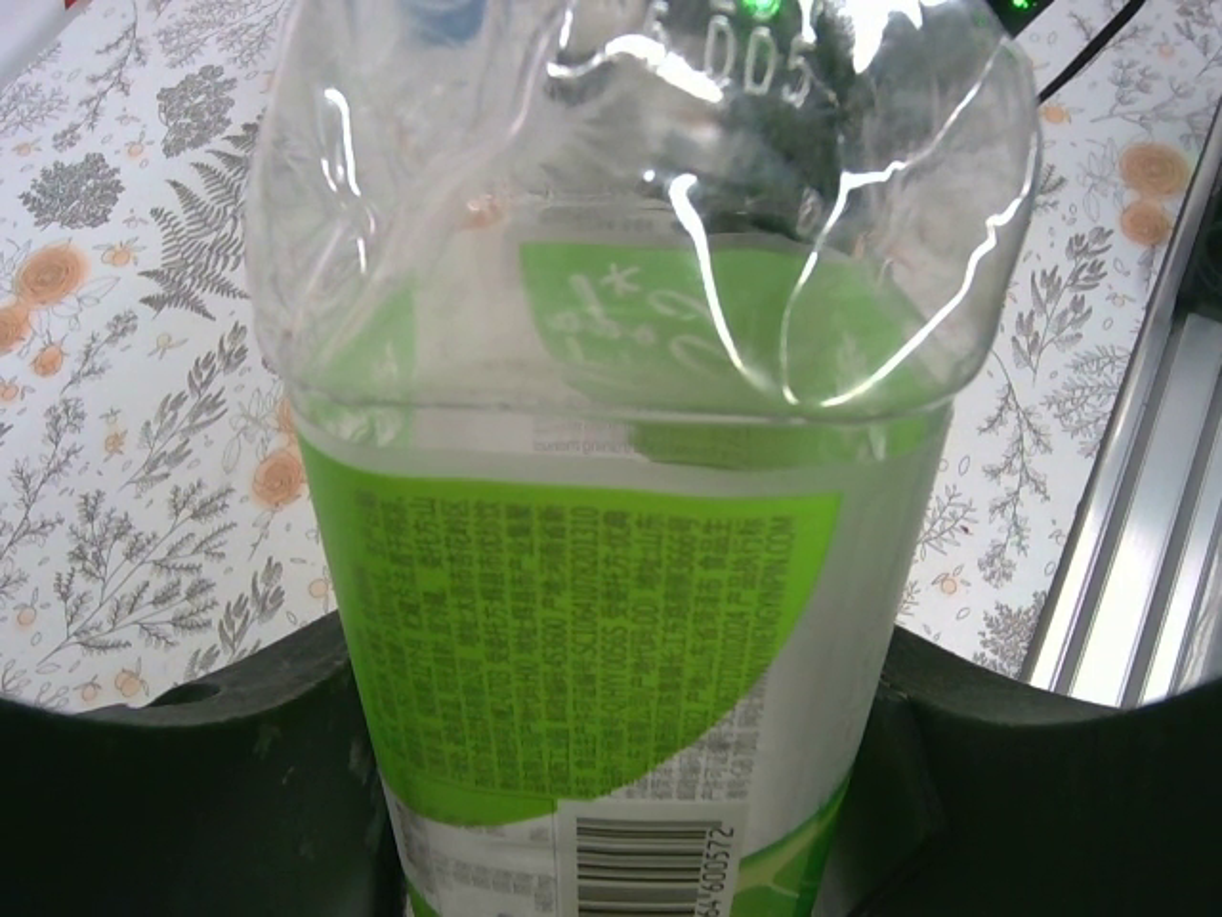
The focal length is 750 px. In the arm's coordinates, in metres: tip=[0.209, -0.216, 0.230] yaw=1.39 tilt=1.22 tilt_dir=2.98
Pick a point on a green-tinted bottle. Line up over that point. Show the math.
Green-tinted bottle: pixel (611, 612)
Spot straight below the gripper: (610, 554)
Gap right in the picture ≈ 0.004 m
Gap up in the picture ≈ -0.024 m
Picture right, in the arm's axes = (cos(yaw), sin(yaw)) = (cos(1.39), sin(1.39)) = (0.180, 0.984)
Picture up, in the arm's axes = (-sin(yaw), cos(yaw)) = (-0.984, 0.180)
Move = gap right * picture right + gap up * picture up = 0.004 * (0.180, 0.984) + (-0.024) * (-0.984, 0.180) = (0.024, 0.000) m
Goal = tip + move = (0.209, -0.216) + (0.024, 0.000) = (0.233, -0.216) m
Length of the move = sqrt(0.024^2 + 0.000^2) = 0.024 m
Lined up to begin with (within 0.02 m)? 0.024 >= 0.02, so no
